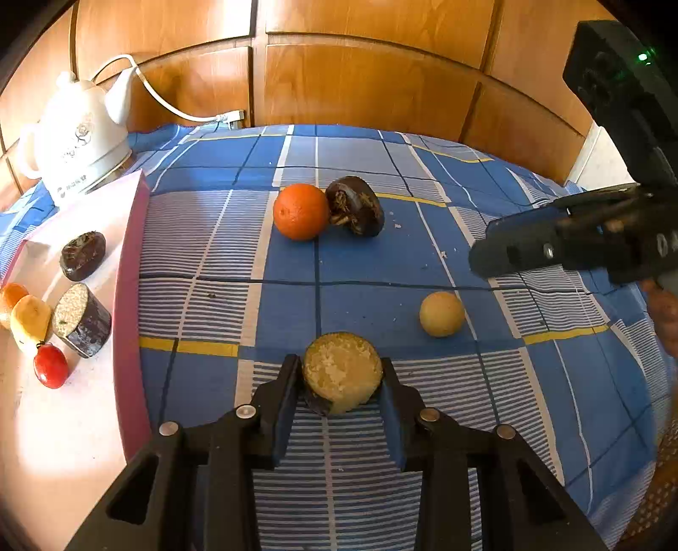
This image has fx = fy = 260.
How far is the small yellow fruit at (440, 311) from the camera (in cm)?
14.4
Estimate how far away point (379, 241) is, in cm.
19.0
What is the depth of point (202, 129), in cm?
32.8
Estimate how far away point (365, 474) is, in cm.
9.3
